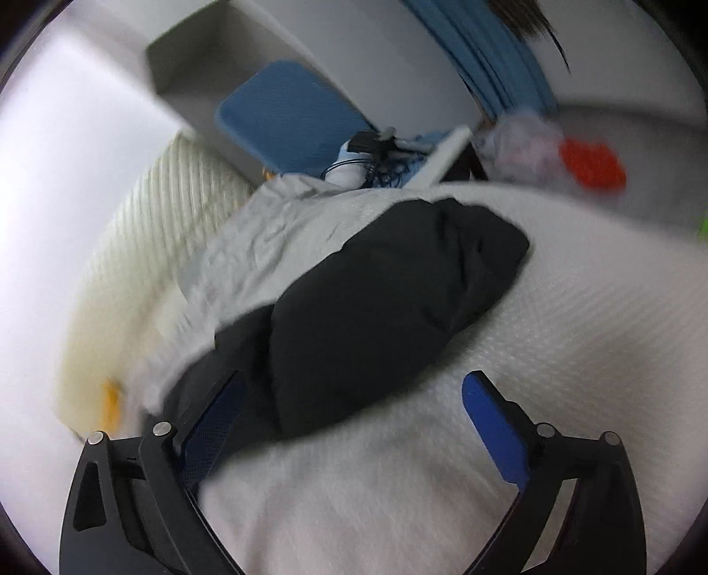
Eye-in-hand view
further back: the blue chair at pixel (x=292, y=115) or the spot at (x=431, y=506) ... The blue chair at pixel (x=292, y=115).
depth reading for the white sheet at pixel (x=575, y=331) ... 0.115 metres.
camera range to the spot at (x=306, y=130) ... 0.728 metres.
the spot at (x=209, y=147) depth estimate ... 0.937 metres.
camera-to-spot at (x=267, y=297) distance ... 0.390 metres.
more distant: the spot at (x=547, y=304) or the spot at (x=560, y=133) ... The spot at (x=560, y=133).
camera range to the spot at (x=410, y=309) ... 0.166 metres.
